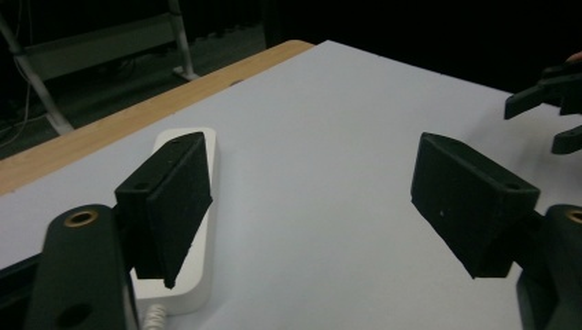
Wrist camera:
How far back from the lens is the power strip at [184, 292] in centimeters? Number only.
21

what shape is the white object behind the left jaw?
It's a long, narrow bar with rounded corners.

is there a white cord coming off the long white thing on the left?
yes, at its near end

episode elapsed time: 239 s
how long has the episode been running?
239 s

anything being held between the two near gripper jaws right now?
no, the gap is empty

